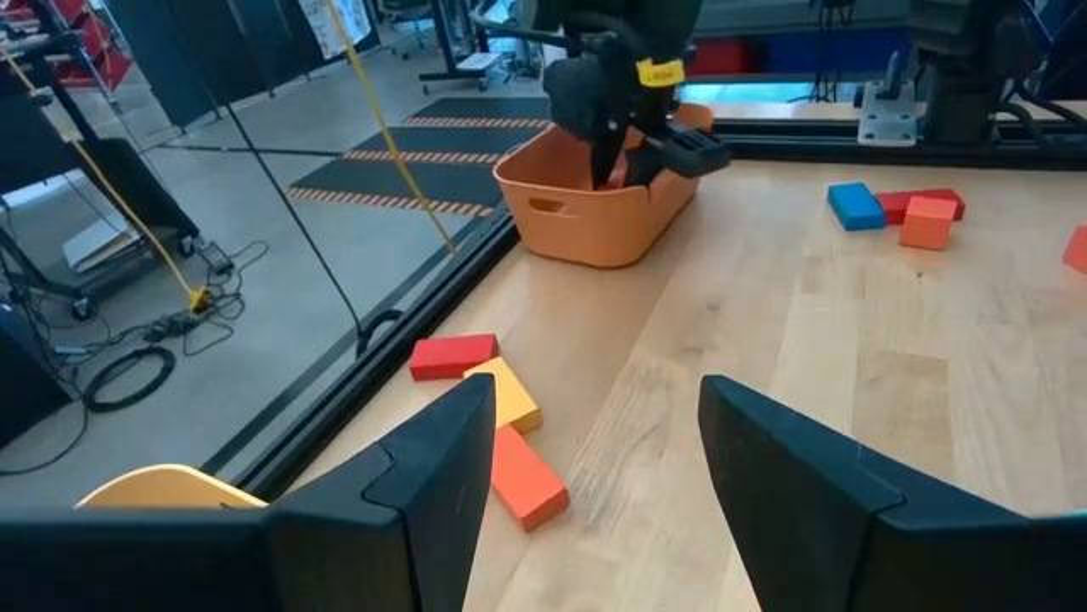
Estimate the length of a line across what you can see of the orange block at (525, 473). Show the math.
True size ≈ 2.9 cm
Opposite edges: (498, 494), (542, 461)
Size in the image = √((542 - 498)² + (494 - 461)²) = 55 px
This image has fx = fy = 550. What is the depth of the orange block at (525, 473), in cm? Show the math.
Depth = focal length × true size / size in the image = 550 × 2.9 / 55 = 29.0 cm
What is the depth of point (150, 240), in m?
2.443
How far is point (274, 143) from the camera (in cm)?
383.6
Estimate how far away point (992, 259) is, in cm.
40.1
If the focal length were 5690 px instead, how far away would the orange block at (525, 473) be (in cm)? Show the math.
Depth = focal length × true size / size in the image = 5690 × 2.9 / 55 = 300.0 cm
